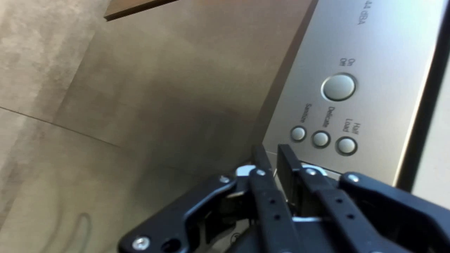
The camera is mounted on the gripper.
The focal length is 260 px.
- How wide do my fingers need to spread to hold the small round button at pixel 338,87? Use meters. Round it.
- 0.02 m
